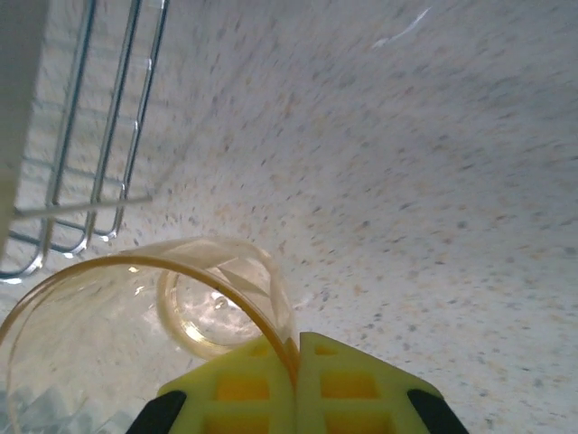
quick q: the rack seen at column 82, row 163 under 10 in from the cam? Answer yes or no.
Yes
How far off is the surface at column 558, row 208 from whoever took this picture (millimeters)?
166 mm
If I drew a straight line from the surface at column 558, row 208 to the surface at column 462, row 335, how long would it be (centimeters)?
7.6 cm
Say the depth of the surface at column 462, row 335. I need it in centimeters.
17.5 cm
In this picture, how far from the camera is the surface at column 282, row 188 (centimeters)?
18.8 cm
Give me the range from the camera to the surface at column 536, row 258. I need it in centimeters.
16.8 cm
